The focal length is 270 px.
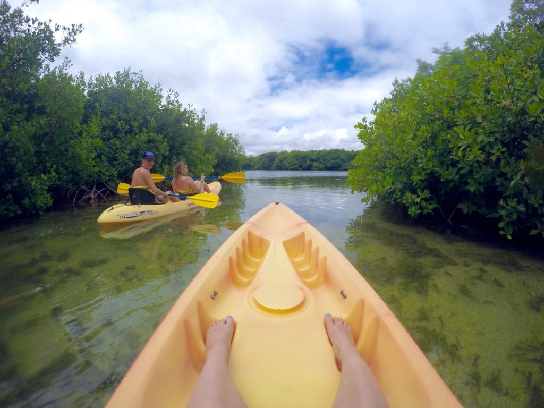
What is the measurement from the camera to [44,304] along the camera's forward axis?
2754mm

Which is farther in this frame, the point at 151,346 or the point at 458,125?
the point at 458,125

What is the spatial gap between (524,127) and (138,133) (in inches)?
482

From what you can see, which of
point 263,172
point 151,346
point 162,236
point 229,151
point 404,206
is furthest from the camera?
point 263,172

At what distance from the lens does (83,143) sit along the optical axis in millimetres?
7773

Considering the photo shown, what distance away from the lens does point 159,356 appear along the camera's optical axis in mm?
1430

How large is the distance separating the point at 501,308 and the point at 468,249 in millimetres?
1851

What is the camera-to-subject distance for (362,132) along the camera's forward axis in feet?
22.2

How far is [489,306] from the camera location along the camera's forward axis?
2686 mm

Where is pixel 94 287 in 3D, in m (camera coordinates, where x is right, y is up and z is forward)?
(-2.08, -0.98, 3.14)

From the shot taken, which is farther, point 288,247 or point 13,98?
point 13,98

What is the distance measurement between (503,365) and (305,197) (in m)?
9.68

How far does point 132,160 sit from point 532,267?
39.9 ft

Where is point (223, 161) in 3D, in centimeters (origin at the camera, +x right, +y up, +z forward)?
(-521, 458, 2903)

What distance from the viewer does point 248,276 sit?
303 cm

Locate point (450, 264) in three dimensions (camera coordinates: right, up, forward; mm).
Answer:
(2488, -839, 3727)

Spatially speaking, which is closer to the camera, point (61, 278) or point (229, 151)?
point (61, 278)

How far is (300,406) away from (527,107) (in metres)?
3.91

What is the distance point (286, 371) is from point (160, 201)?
244 inches

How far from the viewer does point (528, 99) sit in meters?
3.13

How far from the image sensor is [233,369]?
5.55ft

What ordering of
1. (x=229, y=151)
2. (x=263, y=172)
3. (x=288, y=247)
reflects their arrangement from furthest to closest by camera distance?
(x=263, y=172) → (x=229, y=151) → (x=288, y=247)

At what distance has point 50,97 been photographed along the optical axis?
636 cm
